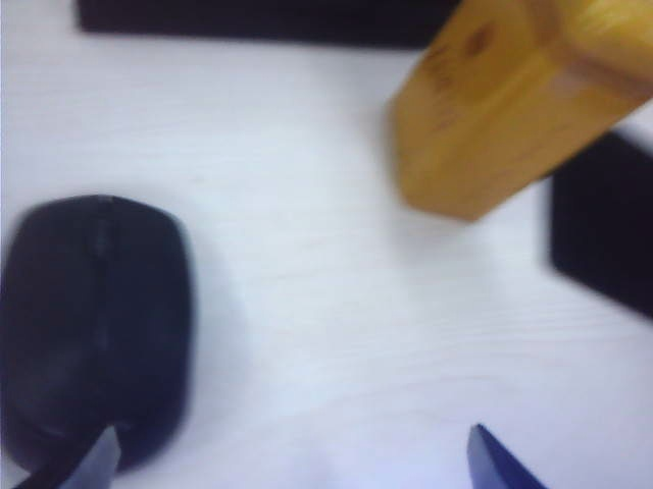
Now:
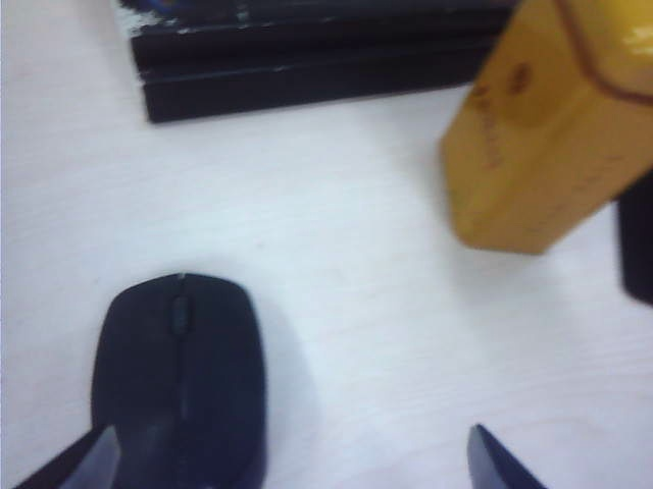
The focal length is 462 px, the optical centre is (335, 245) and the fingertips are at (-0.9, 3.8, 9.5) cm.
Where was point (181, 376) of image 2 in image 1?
[100, 303]
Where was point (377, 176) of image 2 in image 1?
[326, 128]
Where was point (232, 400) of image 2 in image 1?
[157, 333]
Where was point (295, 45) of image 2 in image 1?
out of view
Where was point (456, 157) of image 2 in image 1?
[408, 116]
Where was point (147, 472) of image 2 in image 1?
[55, 401]
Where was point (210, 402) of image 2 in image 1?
[132, 333]
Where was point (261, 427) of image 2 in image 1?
[185, 366]
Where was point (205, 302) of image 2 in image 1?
[131, 228]
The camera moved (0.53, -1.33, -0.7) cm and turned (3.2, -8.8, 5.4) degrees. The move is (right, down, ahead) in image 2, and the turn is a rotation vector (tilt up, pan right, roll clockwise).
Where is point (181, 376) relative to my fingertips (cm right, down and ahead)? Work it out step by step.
Same point in image 1: (100, 303)
Lens distortion: small
With the camera's turn undone = (100, 303) rotated by (-3.2, 8.8, -5.4) degrees = (189, 343)
Shift in y = 343 - 376 = -33 px
Pixels from centre = 343 - 245 = 98 px
Depth = (focal length · move down - pixels from centre · move ahead) / shift = (462 · (-1.33) - 98 · (-0.7)) / (-33) = (-614.46 - (-68.6)) / (-33) = -545.86 / (-33) = 16.5 cm
Right of the camera = (x - centre x) · depth / focal length = (181 - 335) · 16.5 / 462 = -5.5 cm
Down from the camera = (y - centre y) · depth / focal length = (376 - 245) · 16.5 / 462 = 4.7 cm
From the fingertips = (right, down, depth) - fingertips = (-5.5, 4.7, 16.5) - (-0.9, 3.8, 9.5) = (-4.6, 0.9, 7.0) cm
Between the fingers? no
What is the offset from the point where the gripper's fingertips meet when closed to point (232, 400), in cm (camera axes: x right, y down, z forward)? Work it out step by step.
Same point in image 1: (157, 333)
Lens distortion: small
With the camera's turn undone = (157, 333) rotated by (-3.2, 8.8, -5.4) degrees = (243, 368)
Shift in y = 368 - 400 = -32 px
Pixels from centre = 368 - 245 = 123 px
Depth = (focal length · move down - pixels from centre · move ahead) / shift = (462 · (-1.33) - 123 · (-0.7)) / (-32) = (-614.46 - (-86.1)) / (-32) = -528.36 / (-32) = 16.5 cm
Right of the camera = (x - centre x) · depth / focal length = (232 - 335) · 16.5 / 462 = -3.7 cm
Down from the camera = (y - centre y) · depth / focal length = (400 - 245) · 16.5 / 462 = 5.5 cm
From the fingertips = (right, down, depth) - fingertips = (-3.7, 5.5, 16.5) - (-0.9, 3.8, 9.5) = (-2.8, 1.7, 7.0) cm
Between the fingers? no
